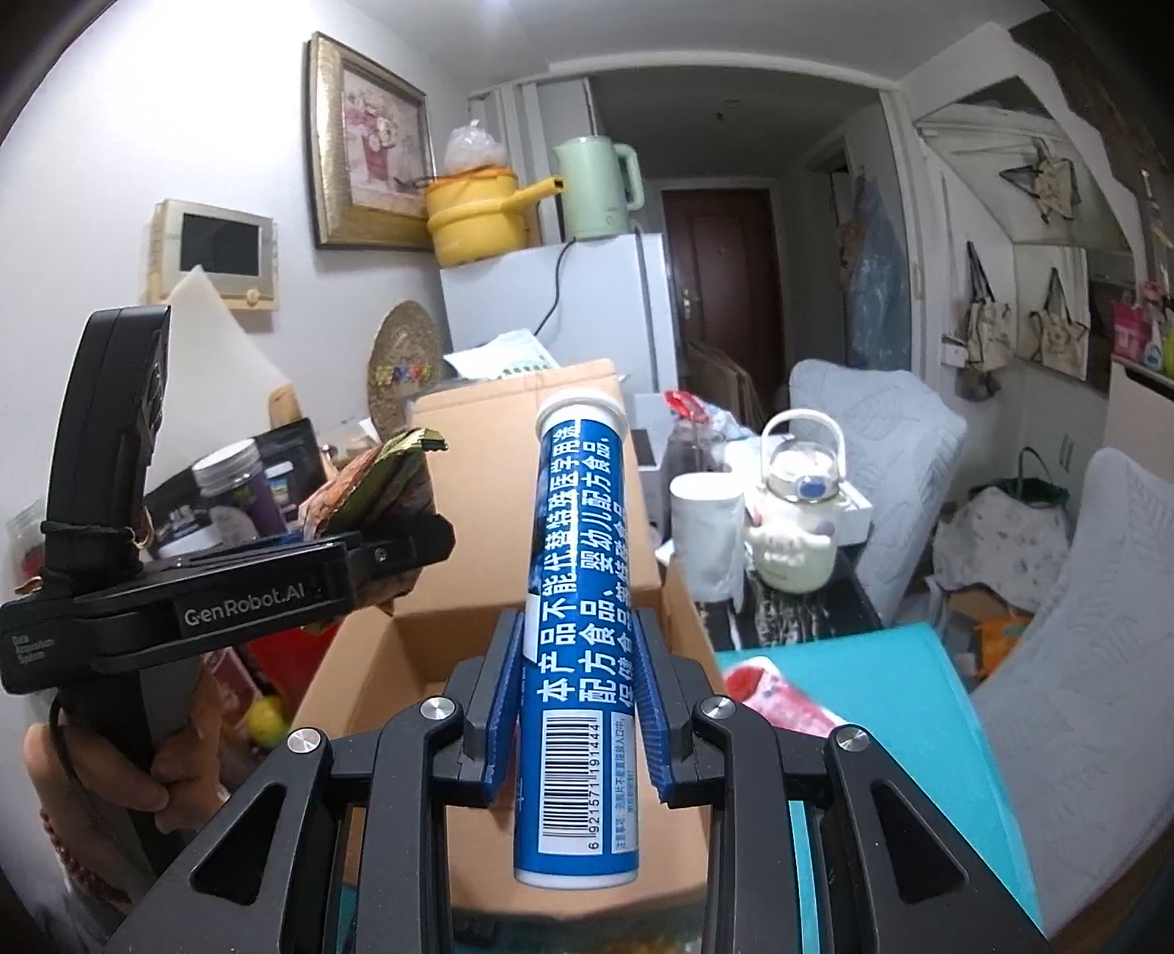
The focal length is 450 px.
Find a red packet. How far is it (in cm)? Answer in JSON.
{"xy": [778, 698], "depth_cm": 31.3}
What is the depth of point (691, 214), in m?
3.01
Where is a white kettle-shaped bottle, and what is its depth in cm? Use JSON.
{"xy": [796, 514], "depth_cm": 40.6}
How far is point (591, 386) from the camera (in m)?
0.45
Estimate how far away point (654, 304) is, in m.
0.88
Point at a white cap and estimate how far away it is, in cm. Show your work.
Position in the image: (581, 409)
Edges: (537, 412), (625, 413)
Apparent size = √((625 − 537)² + (413 − 412)²) = 88 px
Physical size ≈ 3.0 cm
Distance from the camera = focal length × physical size / apparent size = 450 × 3.0 / 88 = 15.3 cm
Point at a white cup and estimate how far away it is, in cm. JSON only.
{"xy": [708, 535], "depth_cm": 43.1}
